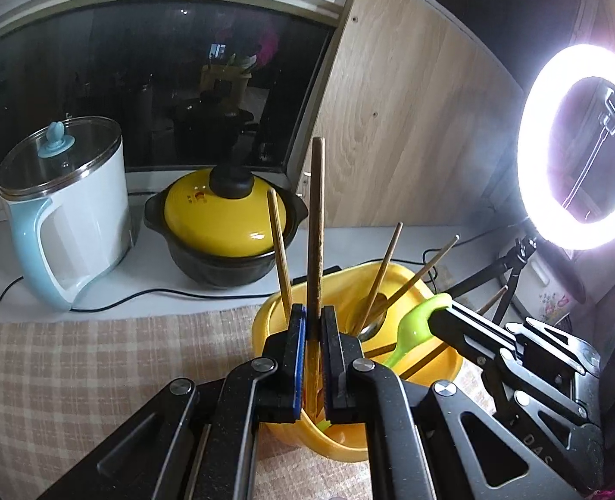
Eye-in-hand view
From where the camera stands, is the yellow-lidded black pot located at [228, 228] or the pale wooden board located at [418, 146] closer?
The nearer one is the yellow-lidded black pot.
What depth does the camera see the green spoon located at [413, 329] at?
The depth is 13.1 centimeters.
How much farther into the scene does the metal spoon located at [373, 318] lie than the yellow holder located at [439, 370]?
by 5.0 centimeters
